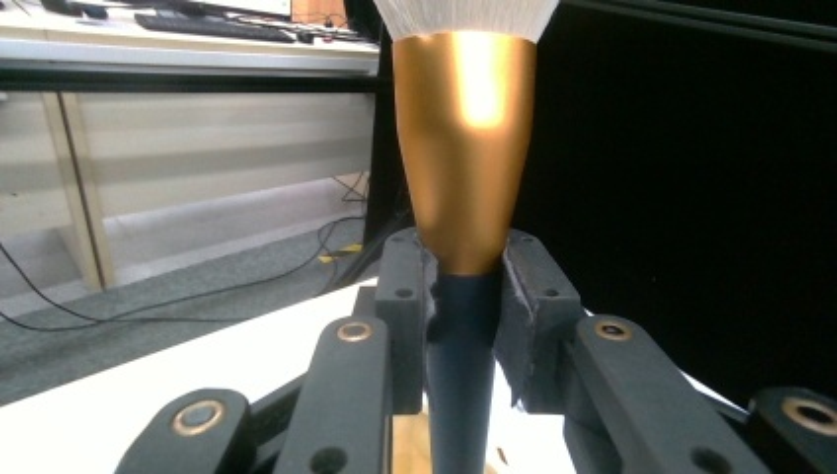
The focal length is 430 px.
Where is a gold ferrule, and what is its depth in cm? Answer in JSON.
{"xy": [462, 72], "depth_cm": 7.7}
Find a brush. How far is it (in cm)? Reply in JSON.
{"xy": [462, 40], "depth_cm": 7.6}
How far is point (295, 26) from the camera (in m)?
1.653
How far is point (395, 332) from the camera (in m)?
0.077
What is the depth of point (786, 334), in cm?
71.5
